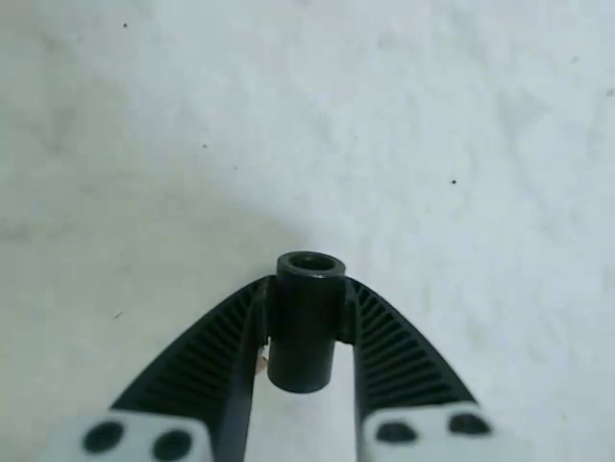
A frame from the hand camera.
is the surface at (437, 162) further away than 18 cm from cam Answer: no
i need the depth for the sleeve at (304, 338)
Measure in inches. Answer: 4.7 in
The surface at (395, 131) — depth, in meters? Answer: 0.130 m
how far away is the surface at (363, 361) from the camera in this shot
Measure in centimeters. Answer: 9.3 cm
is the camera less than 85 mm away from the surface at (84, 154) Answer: no
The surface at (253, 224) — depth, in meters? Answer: 0.136 m
